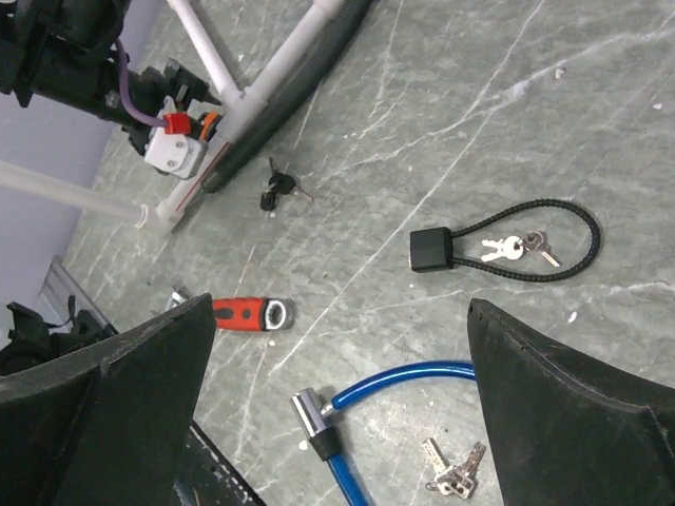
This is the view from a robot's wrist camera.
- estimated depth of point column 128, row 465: 9.7 centimeters.
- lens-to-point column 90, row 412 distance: 8.3 centimeters.
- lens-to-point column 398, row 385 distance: 37.9 centimeters.
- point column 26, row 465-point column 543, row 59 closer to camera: Point column 26, row 465.
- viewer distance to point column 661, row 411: 5.4 centimeters.
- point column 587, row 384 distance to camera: 7.6 centimeters.
